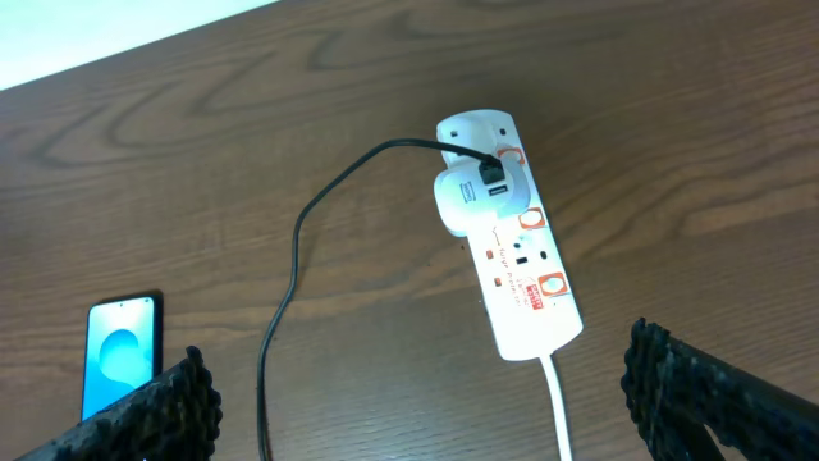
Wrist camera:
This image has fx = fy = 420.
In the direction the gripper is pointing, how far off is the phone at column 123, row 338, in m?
0.230
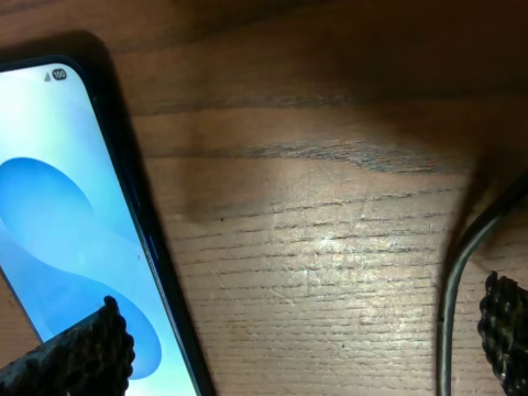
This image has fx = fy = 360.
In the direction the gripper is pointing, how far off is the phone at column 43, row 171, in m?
0.034
